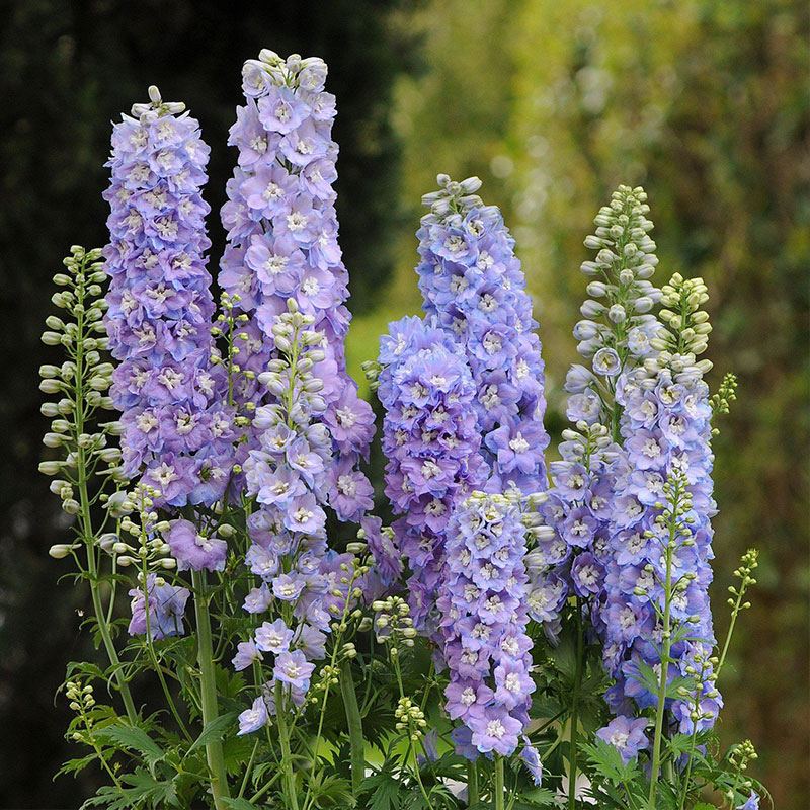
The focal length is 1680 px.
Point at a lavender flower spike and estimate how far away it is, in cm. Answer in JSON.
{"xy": [162, 306], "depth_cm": 173.8}
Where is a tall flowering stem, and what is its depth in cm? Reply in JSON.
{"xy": [80, 427], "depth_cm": 180.7}
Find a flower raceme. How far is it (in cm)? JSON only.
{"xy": [292, 244], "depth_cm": 170.8}
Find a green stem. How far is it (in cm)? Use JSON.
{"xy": [86, 522], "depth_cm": 181.5}
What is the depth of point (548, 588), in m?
1.76
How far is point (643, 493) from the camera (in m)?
1.70
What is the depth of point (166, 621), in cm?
186.9
